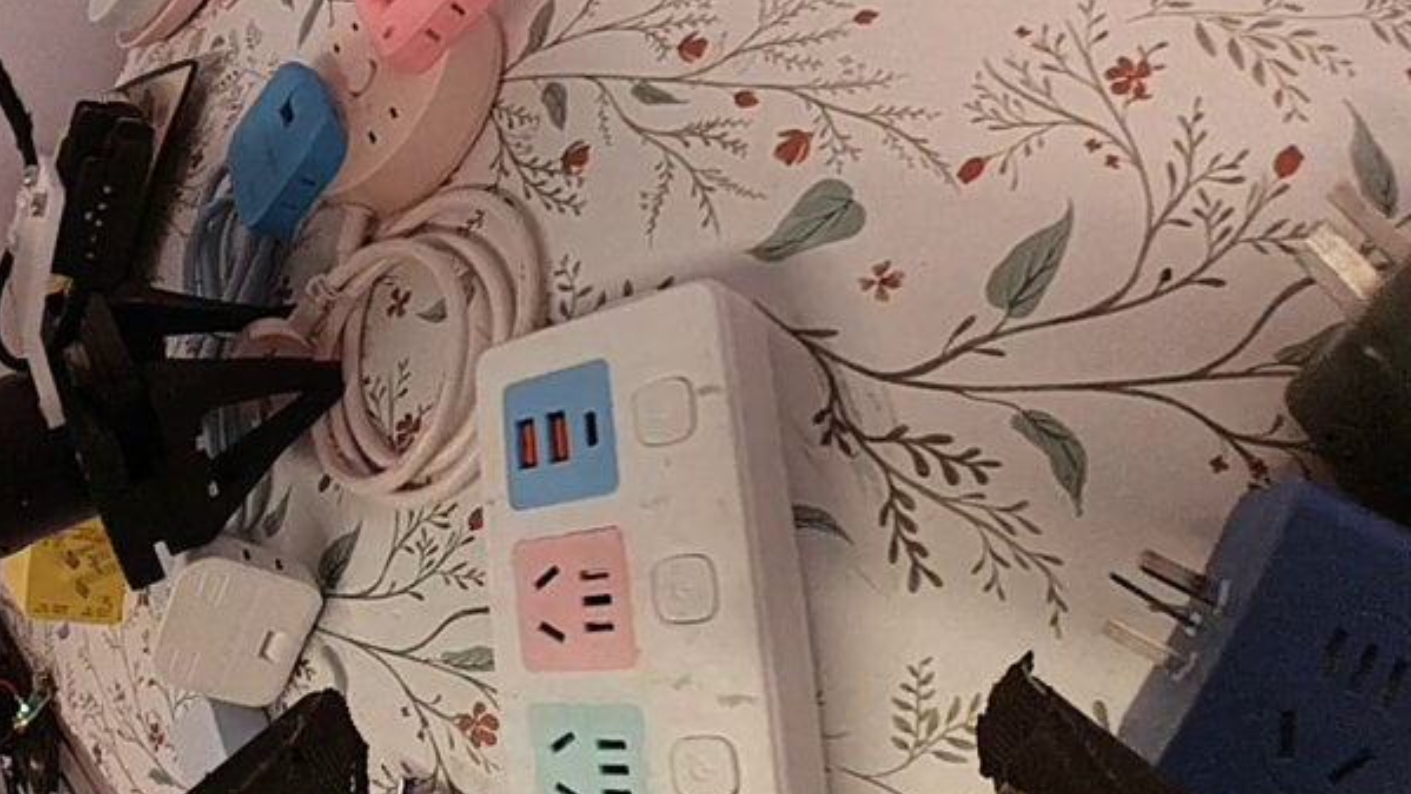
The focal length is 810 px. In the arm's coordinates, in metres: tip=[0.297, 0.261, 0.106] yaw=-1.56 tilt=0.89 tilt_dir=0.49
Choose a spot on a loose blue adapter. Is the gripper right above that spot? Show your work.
Loose blue adapter: at (1294, 651)
Spot straight below the gripper: (878, 658)
Error right in the image: about 0.084 m
Error up in the image: about 0.000 m
Image right, in the arm's axes = (cos(yaw), sin(yaw)) = (cos(-1.56), sin(-1.56)) = (0.011, -1.000)
Image up, in the arm's axes = (-sin(yaw), cos(yaw)) = (1.000, 0.011)
Move = error right * image right + error up * image up = 0.084 * (0.011, -1.000) + 0.000 * (1.000, 0.011) = (0.001, -0.084) m
Target = tip + move = (0.297, 0.261) + (0.001, -0.084) = (0.298, 0.177) m
Length of the move = sqrt(0.001^2 + (-0.084)^2) = 0.084 m
Lined up (within 0.02 m)? 0.084 >= 0.02, so no
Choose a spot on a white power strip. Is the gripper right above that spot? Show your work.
White power strip: at (658, 616)
Spot straight below the gripper: (878, 658)
Error right in the image: about -0.043 m
Error up in the image: about 0.013 m
Image right, in the arm's axes = (cos(yaw), sin(yaw)) = (cos(-1.56), sin(-1.56)) = (0.011, -1.000)
Image up, in the arm's axes = (-sin(yaw), cos(yaw)) = (1.000, 0.011)
Move = error right * image right + error up * image up = -0.043 * (0.011, -1.000) + 0.013 * (1.000, 0.011) = (0.013, 0.043) m
Target = tip + move = (0.297, 0.261) + (0.013, 0.043) = (0.310, 0.304) m
Length of the move = sqrt(0.013^2 + 0.043^2) = 0.045 m
Lined up (within 0.02 m)? 0.045 >= 0.02, so no
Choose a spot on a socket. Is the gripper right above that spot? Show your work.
Socket: at (418, 97)
Spot straight below the gripper: (878, 658)
Error right in the image: about -0.137 m
Error up in the image: about 0.184 m
Image right, in the arm's axes = (cos(yaw), sin(yaw)) = (cos(-1.56), sin(-1.56)) = (0.011, -1.000)
Image up, in the arm's axes = (-sin(yaw), cos(yaw)) = (1.000, 0.011)
Move = error right * image right + error up * image up = -0.137 * (0.011, -1.000) + 0.184 * (1.000, 0.011) = (0.182, 0.139) m
Target = tip + move = (0.297, 0.261) + (0.182, 0.139) = (0.479, 0.400) m
Length of the move = sqrt(0.182^2 + 0.139^2) = 0.229 m
Lined up (within 0.02 m)? 0.229 >= 0.02, so no
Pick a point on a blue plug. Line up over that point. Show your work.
Blue plug: at (281, 144)
Spot straight below the gripper: (878, 658)
Error right in the image: about -0.192 m
Error up in the image: about 0.176 m
Image right, in the arm's axes = (cos(yaw), sin(yaw)) = (cos(-1.56), sin(-1.56)) = (0.011, -1.000)
Image up, in the arm's axes = (-sin(yaw), cos(yaw)) = (1.000, 0.011)
Move = error right * image right + error up * image up = -0.192 * (0.011, -1.000) + 0.176 * (1.000, 0.011) = (0.174, 0.194) m
Target = tip + move = (0.297, 0.261) + (0.174, 0.194) = (0.471, 0.455) m
Length of the move = sqrt(0.174^2 + 0.194^2) = 0.261 m
Lined up already (within 0.02 m)? 0.261 >= 0.02, so no
